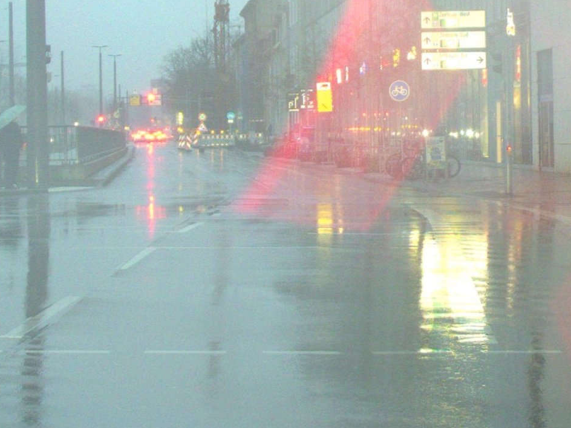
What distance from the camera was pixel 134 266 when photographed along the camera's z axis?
19259 millimetres

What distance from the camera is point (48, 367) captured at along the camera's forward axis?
41.2 feet

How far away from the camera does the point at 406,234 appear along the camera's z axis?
61686 mm

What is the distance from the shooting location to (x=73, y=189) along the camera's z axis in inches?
1741

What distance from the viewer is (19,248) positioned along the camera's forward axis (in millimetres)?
44571

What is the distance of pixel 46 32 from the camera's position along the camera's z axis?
45.5 meters

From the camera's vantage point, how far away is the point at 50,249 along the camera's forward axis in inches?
1792

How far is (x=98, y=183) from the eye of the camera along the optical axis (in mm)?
49902

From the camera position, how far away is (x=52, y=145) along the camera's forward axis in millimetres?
45686
